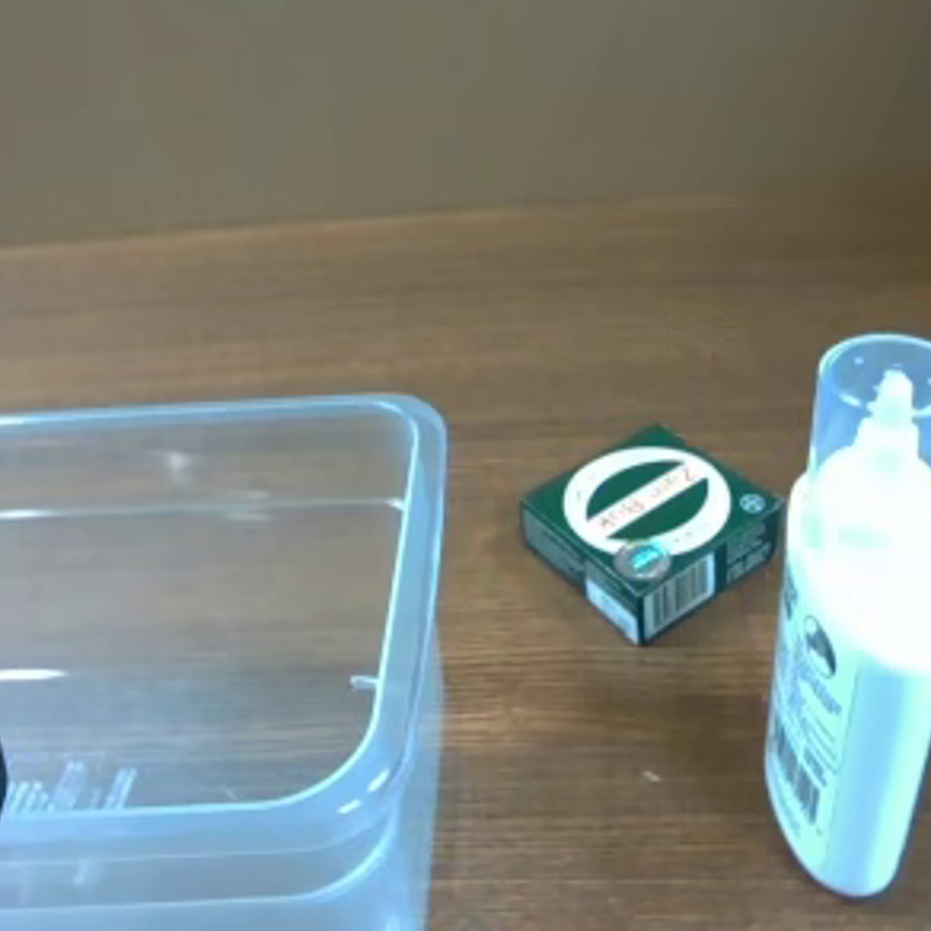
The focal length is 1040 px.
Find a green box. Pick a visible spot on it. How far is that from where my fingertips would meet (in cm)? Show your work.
Where the fingertips would meet: pixel (520, 734), depth ≈ 9.5 cm
Green box: pixel (648, 521), depth ≈ 34.1 cm
Ahead = object depth - fingertip depth = 34.1 - 9.5 = 24.6 cm
Right of the fingertips ≈ 4.2 cm
Down from the fingertips ≈ 2.0 cm
Distance = √(ahead² + right² + down²) = √(24.6² + 4.2² + 2.0²) = 25.0 cm
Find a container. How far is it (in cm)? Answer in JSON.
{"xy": [154, 562], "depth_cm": 38.2}
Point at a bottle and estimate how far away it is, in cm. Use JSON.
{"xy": [868, 578], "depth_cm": 21.2}
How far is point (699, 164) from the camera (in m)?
0.604
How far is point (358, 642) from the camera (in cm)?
34.0
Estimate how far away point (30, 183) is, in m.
0.606
